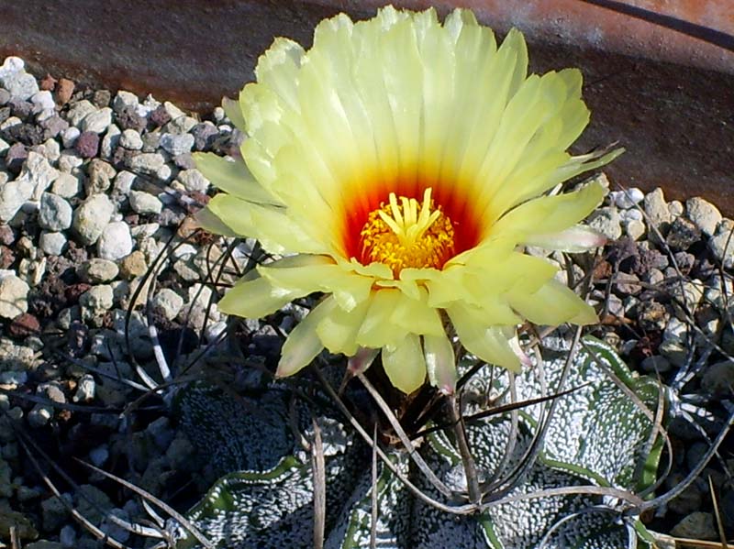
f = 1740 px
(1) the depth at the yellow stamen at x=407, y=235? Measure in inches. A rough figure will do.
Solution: 11 in
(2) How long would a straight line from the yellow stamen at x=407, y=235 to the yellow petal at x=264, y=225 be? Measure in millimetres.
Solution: 34 mm
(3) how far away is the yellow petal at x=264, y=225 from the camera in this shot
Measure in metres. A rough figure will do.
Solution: 0.25 m
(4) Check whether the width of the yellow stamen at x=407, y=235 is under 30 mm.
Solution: yes
